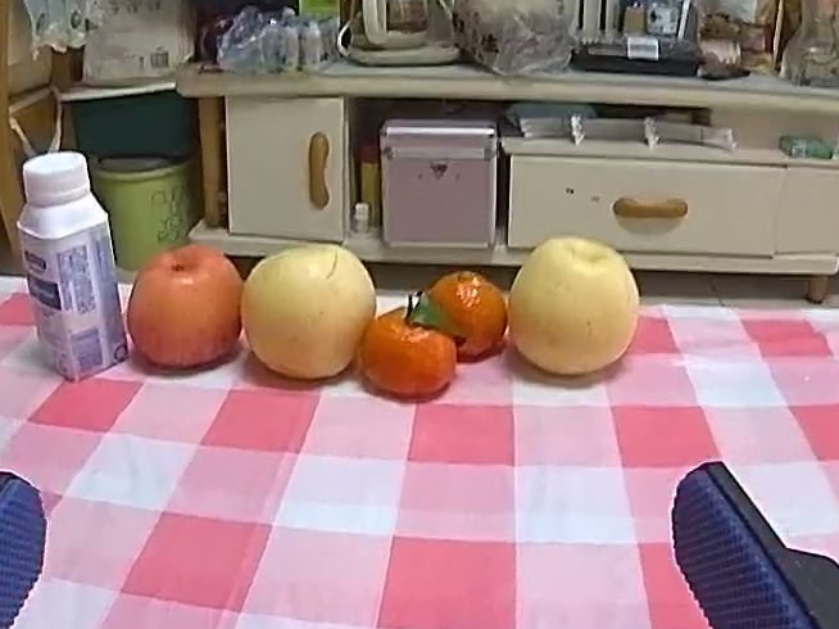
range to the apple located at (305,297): 44 cm
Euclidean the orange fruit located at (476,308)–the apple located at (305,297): 10 cm
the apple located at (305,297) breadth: 8 cm
